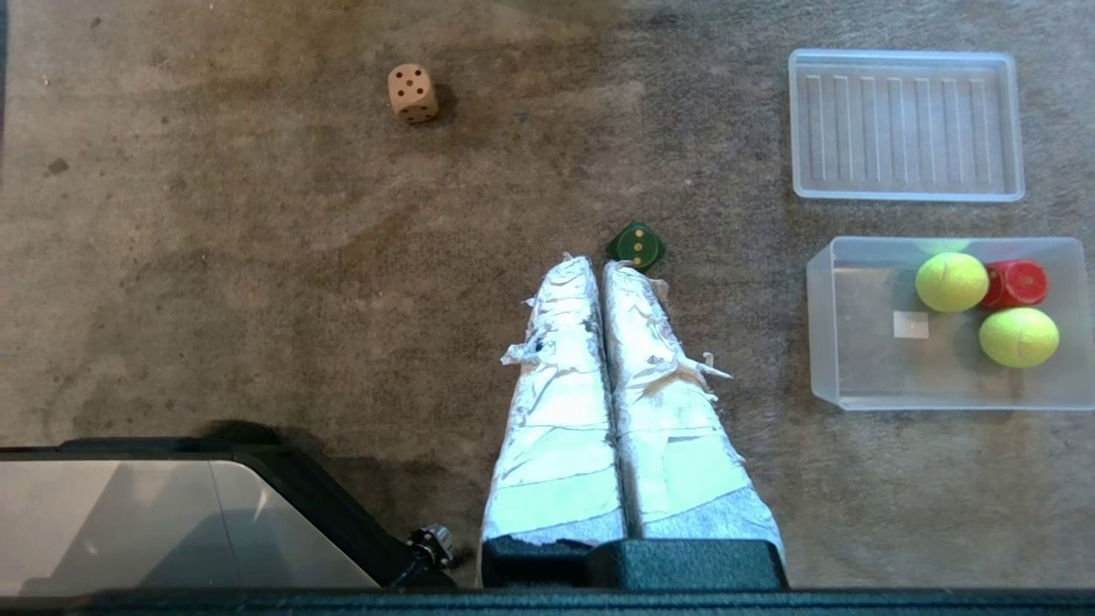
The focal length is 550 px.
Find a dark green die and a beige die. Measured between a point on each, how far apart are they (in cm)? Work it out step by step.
Dark green die: pixel (637, 246), depth ≈ 60.5 cm
Beige die: pixel (413, 92), depth ≈ 62.8 cm
Difference in the image plane ≈ 30.9 cm
Depth difference = 62.8 - 60.5 = 2.3 cm
Straight-line distance = sqrt(difference in the image plane^2 + depth difference^2) = sqrt(30.9^2 + 2.3^2) = 31.0 cm
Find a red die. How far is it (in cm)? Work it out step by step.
Pixel: (1015, 283)
Edge pixels: (1010, 260), (1016, 306)
Size in pixels = sqrt((1016 - 1010)^2 + (306 - 260)^2) = 46 px
Real size ≈ 5.1 cm
Distance = focal length * real size / size in pixels = 550 * 5.1 / 46 = 61.0 cm
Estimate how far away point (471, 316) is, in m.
0.652
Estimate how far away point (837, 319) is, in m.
0.644
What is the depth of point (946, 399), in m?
0.640
